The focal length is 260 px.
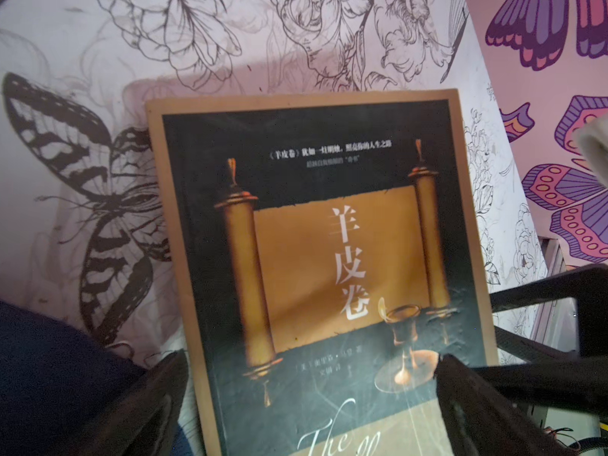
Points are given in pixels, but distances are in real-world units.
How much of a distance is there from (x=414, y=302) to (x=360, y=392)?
0.159ft

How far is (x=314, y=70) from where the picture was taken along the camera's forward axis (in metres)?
0.154

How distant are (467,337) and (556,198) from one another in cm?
39.6

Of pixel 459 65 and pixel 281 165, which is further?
pixel 459 65

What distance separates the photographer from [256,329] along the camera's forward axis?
11.0 centimetres

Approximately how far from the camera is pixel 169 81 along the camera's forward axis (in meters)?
0.112

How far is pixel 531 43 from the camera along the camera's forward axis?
0.963ft

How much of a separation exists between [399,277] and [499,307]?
0.273 feet

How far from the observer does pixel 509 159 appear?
1.042 ft

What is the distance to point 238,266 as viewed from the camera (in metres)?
0.107

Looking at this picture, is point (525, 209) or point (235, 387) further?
point (525, 209)

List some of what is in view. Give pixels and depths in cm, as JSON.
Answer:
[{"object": "book", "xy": [338, 257], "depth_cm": 11.9}]

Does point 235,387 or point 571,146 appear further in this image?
point 571,146

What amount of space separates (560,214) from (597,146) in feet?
1.329

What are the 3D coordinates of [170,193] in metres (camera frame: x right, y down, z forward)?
(-0.051, -0.012, 0.098)

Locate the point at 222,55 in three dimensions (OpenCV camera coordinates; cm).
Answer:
(-4.0, -7.9, 12.4)

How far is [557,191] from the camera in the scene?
0.373 m

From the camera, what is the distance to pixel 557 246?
1.372ft
